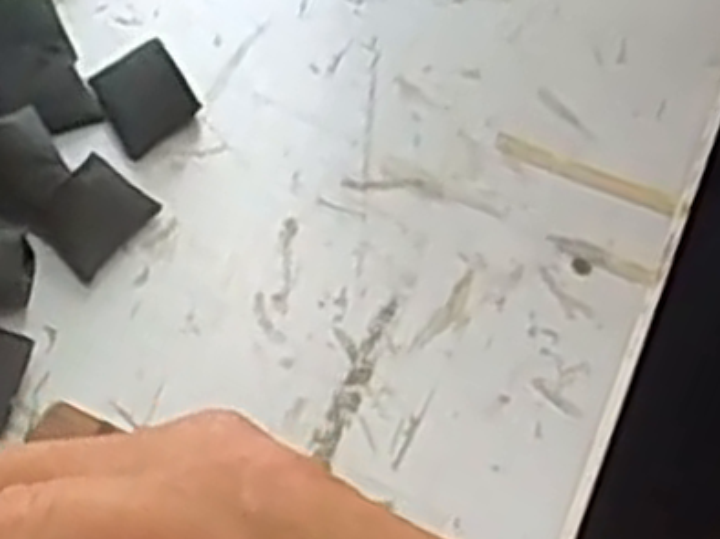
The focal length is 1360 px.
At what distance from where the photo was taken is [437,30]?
24.02 inches

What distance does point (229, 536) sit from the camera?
7.97 inches

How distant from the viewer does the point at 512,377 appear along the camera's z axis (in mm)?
517

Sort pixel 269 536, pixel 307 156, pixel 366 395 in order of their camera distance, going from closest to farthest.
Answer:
pixel 269 536 < pixel 366 395 < pixel 307 156

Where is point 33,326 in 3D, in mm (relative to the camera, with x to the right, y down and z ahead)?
(-123, 22, 502)

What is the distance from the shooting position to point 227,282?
1.714 feet

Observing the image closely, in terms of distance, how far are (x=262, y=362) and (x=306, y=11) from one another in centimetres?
18.1

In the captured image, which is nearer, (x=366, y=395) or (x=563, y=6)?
(x=366, y=395)

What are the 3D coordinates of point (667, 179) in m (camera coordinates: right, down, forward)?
(0.126, -0.037, 0.579)

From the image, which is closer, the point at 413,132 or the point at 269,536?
the point at 269,536

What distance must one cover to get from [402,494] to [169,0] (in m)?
0.25

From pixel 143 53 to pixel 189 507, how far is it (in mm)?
382

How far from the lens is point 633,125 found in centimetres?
59.5

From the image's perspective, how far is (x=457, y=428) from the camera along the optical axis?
50.1 cm

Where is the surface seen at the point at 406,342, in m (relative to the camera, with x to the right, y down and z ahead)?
(0.017, 0.027, 0.517)

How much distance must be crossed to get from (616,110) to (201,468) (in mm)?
424

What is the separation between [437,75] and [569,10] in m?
0.08

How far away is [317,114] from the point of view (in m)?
0.57

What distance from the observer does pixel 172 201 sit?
21.22 inches

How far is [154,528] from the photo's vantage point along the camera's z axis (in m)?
0.20

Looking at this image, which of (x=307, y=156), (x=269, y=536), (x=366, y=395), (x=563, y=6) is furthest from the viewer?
(x=563, y=6)

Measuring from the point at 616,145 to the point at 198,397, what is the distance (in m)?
0.22
